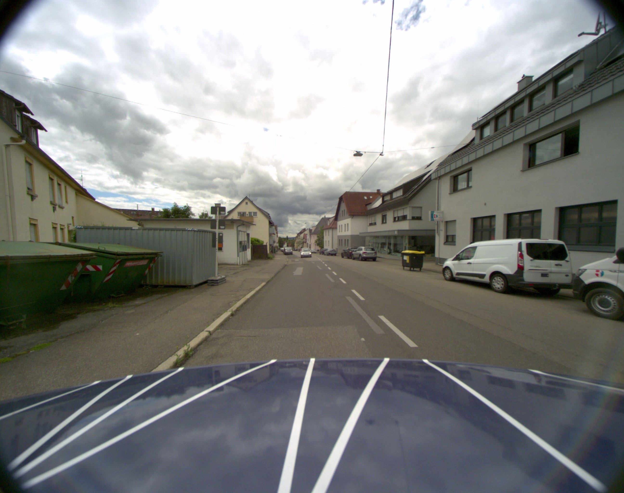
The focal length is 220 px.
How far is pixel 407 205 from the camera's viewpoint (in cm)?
2406

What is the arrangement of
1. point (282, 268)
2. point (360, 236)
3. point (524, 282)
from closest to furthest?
1. point (524, 282)
2. point (282, 268)
3. point (360, 236)

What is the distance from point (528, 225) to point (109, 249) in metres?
17.6

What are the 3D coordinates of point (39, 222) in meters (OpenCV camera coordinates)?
(-14.83, -1.46, 11.89)

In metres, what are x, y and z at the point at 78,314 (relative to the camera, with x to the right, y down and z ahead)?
(-5.59, 1.57, 5.23)

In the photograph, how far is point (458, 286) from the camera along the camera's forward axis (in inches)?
372

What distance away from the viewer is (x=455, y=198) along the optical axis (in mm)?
15671

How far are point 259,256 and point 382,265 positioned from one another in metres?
15.8

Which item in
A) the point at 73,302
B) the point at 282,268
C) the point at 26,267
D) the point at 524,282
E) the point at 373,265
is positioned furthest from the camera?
the point at 373,265

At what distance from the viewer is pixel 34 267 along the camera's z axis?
3882 mm

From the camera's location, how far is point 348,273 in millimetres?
14032

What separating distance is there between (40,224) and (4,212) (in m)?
3.08

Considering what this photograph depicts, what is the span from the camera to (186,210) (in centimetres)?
2466

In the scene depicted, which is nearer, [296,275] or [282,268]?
[296,275]

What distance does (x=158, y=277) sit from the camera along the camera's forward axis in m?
7.74

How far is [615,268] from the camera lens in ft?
14.9

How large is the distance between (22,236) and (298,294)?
13174 mm

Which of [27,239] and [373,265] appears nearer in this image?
[27,239]

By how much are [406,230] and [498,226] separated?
11.4 meters

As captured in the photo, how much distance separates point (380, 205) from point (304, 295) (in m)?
27.2

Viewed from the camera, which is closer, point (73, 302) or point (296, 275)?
point (73, 302)

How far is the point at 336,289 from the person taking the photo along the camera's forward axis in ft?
28.8

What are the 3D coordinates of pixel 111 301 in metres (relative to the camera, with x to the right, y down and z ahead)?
(-5.75, 1.50, 6.24)
